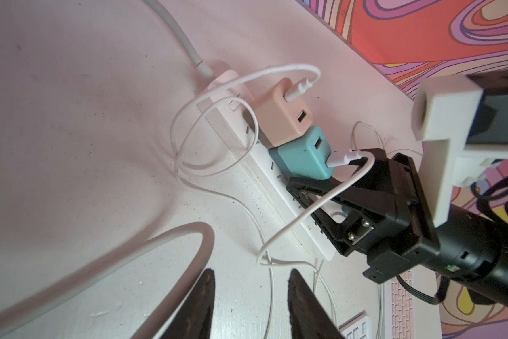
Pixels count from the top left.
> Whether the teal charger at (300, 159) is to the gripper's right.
Yep.
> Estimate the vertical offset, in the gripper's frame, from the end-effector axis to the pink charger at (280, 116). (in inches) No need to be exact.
Move 2 in up.
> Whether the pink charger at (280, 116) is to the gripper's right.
Yep.
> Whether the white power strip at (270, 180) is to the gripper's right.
Yep.
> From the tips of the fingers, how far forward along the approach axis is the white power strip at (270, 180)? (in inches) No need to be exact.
Close to 4 in.
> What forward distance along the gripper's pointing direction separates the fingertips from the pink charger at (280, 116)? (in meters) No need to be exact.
0.09 m along the approach axis.
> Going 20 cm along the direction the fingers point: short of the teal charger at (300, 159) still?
Nope.
